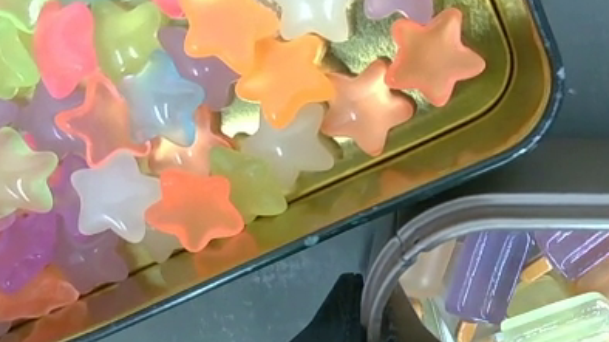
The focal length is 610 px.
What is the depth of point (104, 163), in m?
0.143
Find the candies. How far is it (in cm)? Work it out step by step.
Pixel: (175, 41)
Edges: (160, 30), (229, 99)
Apparent size = sqrt((229 - 160)**2 + (99 - 30)**2) = 98 px
Physical size ~ 2.1 cm
Distance = focal length * physical size / apparent size = 610 * 2.1 / 98 = 13.1 cm
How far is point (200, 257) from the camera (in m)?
0.140
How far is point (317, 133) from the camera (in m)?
0.140
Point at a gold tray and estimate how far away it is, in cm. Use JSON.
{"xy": [513, 41], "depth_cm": 13.0}
